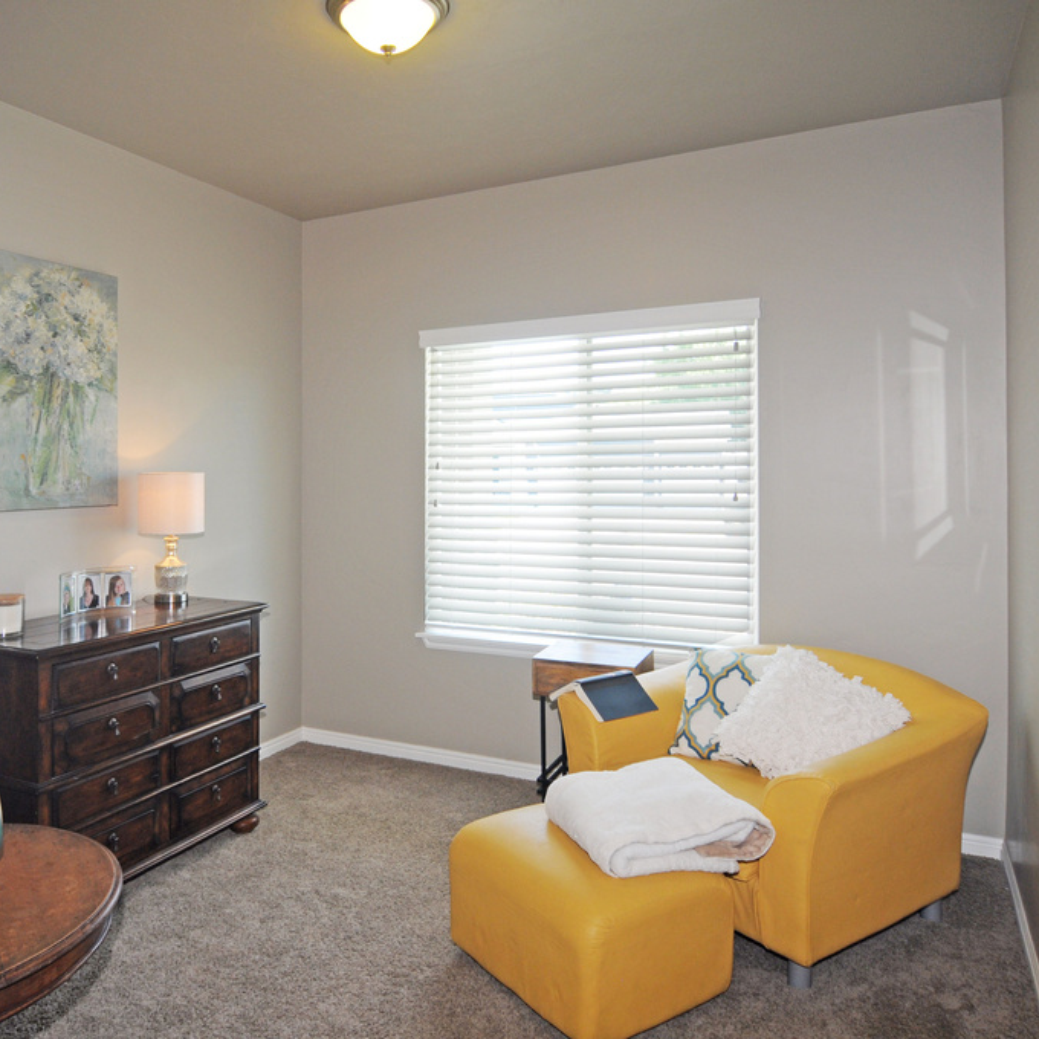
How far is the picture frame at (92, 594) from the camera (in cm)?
348.2
